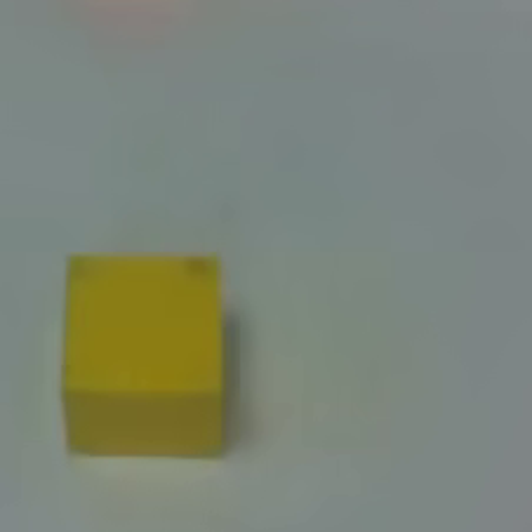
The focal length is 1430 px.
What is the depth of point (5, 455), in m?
0.381
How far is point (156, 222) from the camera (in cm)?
42.4
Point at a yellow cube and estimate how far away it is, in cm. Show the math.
Pixel: (144, 330)
Edge pixels: (143, 257), (143, 455)
Size in the image = 455 - 257 = 198 px
Physical size ≈ 5.2 cm
Depth = focal length × physical size / size in the image = 1430 × 5.2 / 198 = 37.6 cm
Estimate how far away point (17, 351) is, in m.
0.400
